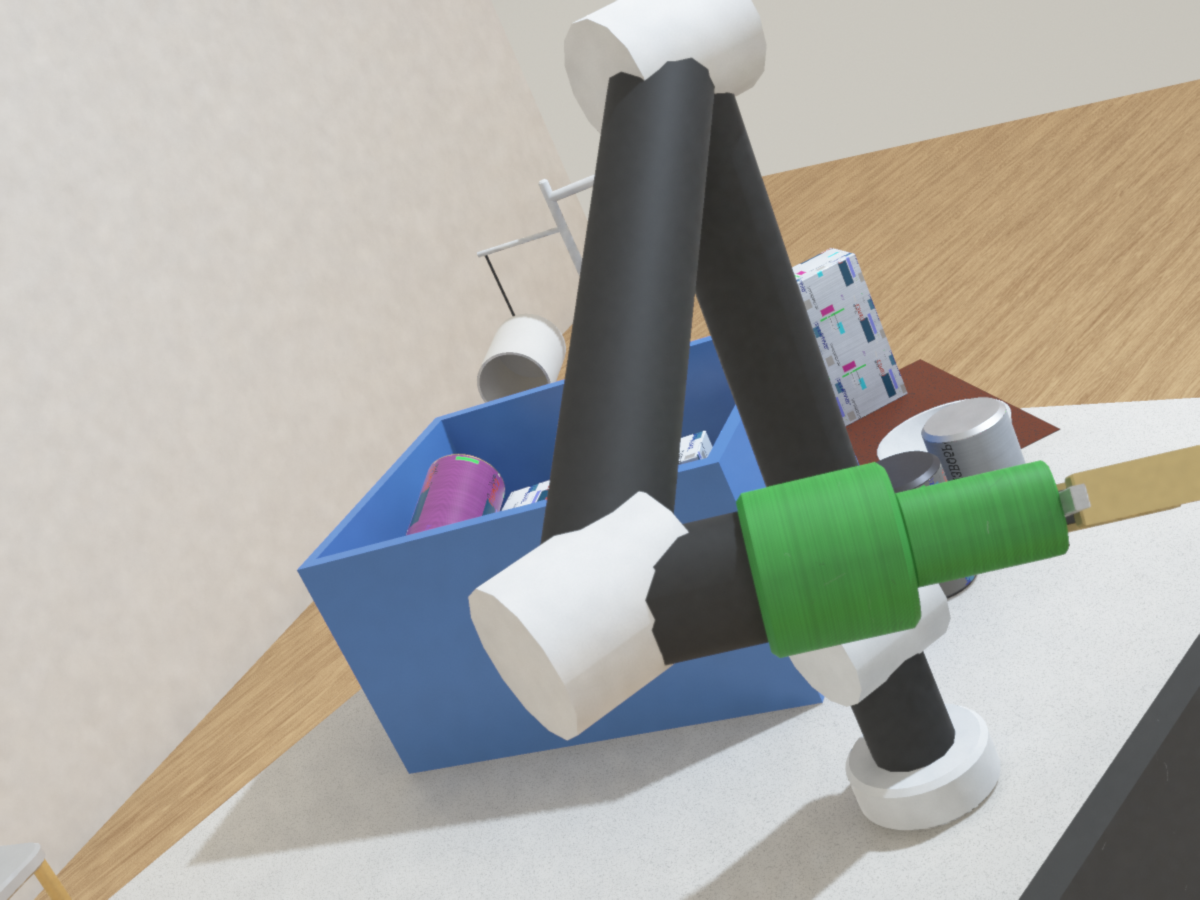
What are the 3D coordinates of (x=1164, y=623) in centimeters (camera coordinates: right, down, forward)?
(40.8, 12.5, 108.7)

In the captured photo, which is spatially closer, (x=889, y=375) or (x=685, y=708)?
(x=685, y=708)

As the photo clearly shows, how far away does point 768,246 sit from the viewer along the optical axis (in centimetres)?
85.8

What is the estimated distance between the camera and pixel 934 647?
1184 millimetres

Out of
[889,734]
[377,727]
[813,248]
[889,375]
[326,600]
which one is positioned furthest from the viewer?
[813,248]

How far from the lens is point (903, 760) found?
0.991m

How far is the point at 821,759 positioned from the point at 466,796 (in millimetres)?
330

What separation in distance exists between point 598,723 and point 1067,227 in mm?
3912

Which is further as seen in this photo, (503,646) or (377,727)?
(377,727)

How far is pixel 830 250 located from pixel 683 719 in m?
0.647

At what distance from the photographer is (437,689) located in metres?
1.296

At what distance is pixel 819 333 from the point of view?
162.5 centimetres

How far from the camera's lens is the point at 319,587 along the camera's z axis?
128.4 cm

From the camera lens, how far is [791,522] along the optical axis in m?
0.619

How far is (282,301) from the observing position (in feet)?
15.433

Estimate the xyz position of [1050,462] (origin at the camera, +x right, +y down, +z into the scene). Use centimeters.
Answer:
(41.5, 1.2, 138.5)

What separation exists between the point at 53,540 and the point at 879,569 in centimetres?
349.3
